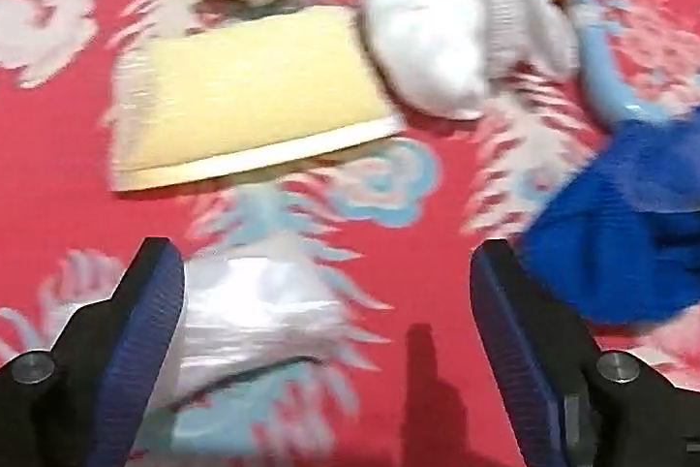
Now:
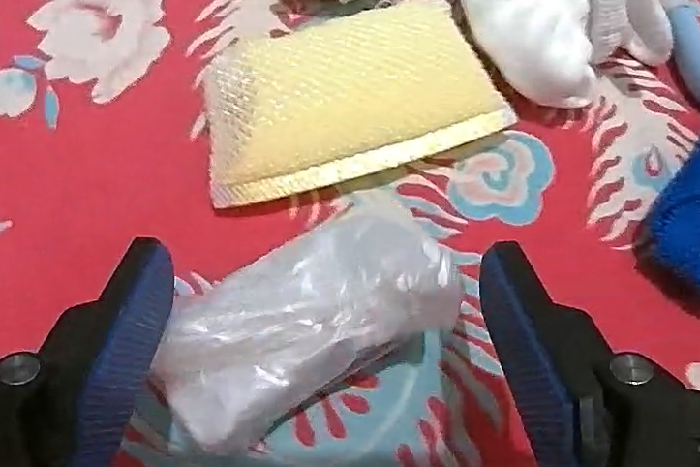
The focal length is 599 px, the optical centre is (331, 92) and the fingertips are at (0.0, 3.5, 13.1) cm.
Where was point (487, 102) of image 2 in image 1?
[375, 109]
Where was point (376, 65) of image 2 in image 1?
[274, 68]
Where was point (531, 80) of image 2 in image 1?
[418, 91]
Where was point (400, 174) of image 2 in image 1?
[285, 172]
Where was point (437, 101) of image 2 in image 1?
[326, 105]
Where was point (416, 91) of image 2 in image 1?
[309, 95]
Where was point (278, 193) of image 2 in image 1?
[170, 181]
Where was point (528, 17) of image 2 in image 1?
[419, 31]
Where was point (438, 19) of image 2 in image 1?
[339, 28]
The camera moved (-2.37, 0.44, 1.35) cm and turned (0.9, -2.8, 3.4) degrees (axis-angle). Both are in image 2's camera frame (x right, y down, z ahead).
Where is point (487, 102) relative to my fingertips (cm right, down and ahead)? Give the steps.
In image 1: (375, 109)
Lens distortion: small
Without the rotation = (375, 109) rotated by (-0.9, 2.8, -3.4) degrees = (406, 115)
Shift in x = 406 − 487 = -81 px
Pixels from centre = 406 − 331 = 75 px
Depth = (focal length × move right − pixels from centre × move ahead) / shift = (599 × (-2.37) − 75 × 1.35) / (-81) = (-1419.63 − 101.25) / (-81) = -1520.88 / (-81) = 18.8 cm
Right of the camera = (x − centre x) × depth / focal length = (487 − 331) × 18.8 / 599 = 4.9 cm
Down from the camera = (y − centre y) × depth / focal length = (102 − 92) × 18.8 / 599 = 0.3 cm
Offset = (right, down, depth) − fingertips = (4.9, 0.3, 18.8) − (0.0, 3.5, 13.1) = (4.9, -3.2, 5.7) cm
Between the fingers? no
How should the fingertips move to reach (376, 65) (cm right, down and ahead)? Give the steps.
In image 1: (274, 68)
Lens distortion: small
Without the rotation = (274, 68) rotated by (-0.9, 2.8, -3.4) degrees = (302, 80)
Shift in x = 302 − 376 = -74 px
Pixels from centre = 302 − 331 = -29 px
Depth = (focal length × move right − pixels from centre × move ahead) / shift = (599 × (-2.37) − (-29) × 1.35) / (-74) = (-1419.63 − (-39.15)) / (-74) = -1380.48 / (-74) = 18.7 cm
Right of the camera = (x − centre x) × depth / focal length = (376 − 331) × 18.7 / 599 = 1.4 cm
Down from the camera = (y − centre y) × depth / focal length = (65 − 92) × 18.7 / 599 = -0.8 cm
Offset = (right, down, depth) − fingertips = (1.4, -0.8, 18.7) − (0.0, 3.5, 13.1) = (1.4, -4.3, 5.6) cm
Between the fingers? no
